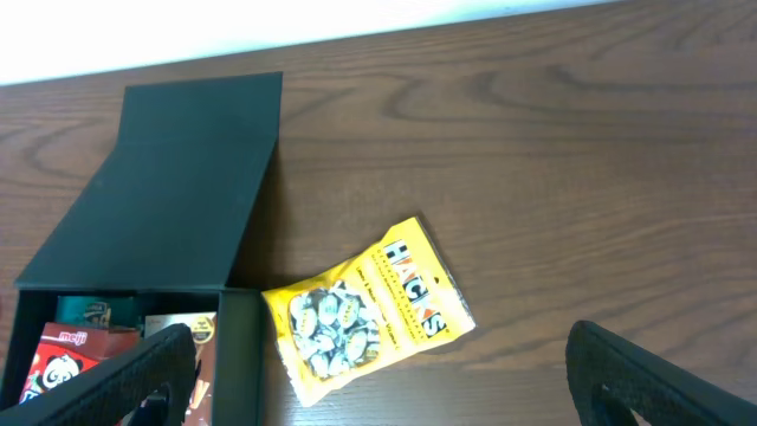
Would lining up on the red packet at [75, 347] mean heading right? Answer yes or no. no
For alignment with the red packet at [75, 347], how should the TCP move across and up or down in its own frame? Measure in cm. Aligning the claw with the red packet at [75, 347] in the gripper's frame takes 24.3 cm left and 15.6 cm down.
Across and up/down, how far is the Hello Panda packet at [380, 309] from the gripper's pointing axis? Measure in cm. Move the gripper 0.3 cm right and 14.7 cm down.
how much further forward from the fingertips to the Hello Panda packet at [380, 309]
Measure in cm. About 19.9 cm along the axis.
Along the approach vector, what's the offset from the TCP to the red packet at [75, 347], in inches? About 6.3 in.
